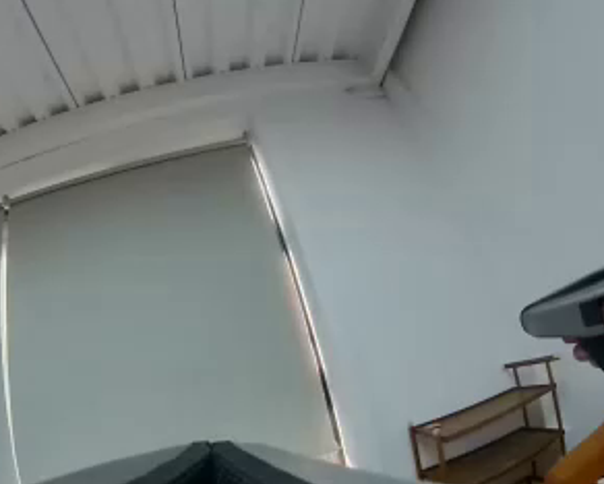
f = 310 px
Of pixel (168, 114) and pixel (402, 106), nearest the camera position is pixel (168, 114).
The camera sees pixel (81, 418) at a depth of 3.9 feet.
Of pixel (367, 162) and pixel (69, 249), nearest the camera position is pixel (69, 249).
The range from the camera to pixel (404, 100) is 7.2 feet.
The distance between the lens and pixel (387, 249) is 5.7 feet.
